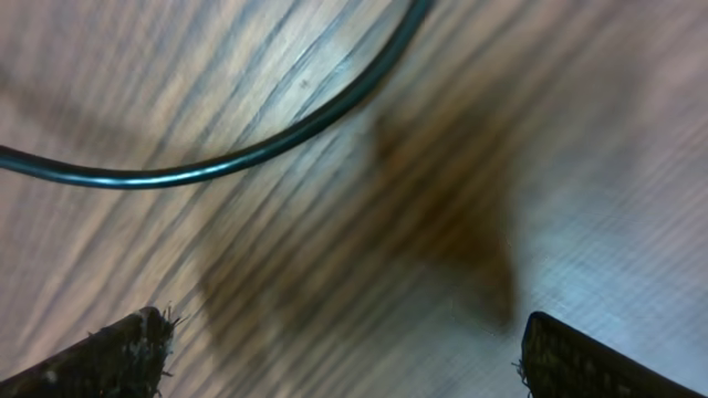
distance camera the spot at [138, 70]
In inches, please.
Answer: 4.0 in
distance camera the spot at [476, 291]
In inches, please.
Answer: 4.1 in
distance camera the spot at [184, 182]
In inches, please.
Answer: 4.1 in
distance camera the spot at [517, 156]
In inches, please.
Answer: 3.7 in
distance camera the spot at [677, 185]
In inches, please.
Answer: 3.6 in
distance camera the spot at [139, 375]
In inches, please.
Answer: 3.2 in
